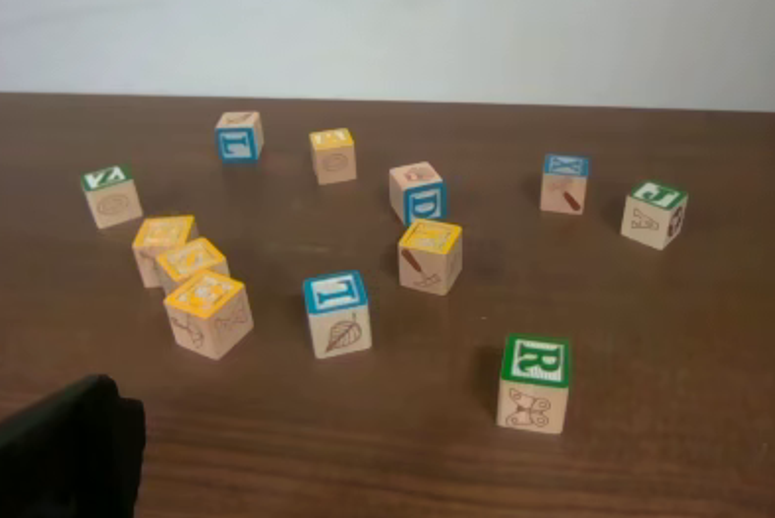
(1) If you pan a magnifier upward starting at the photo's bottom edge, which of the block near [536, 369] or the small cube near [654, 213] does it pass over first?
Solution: the block
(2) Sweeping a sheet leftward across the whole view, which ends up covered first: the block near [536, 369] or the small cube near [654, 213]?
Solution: the small cube
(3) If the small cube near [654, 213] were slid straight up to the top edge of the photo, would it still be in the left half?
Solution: no
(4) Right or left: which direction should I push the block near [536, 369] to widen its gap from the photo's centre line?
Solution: right
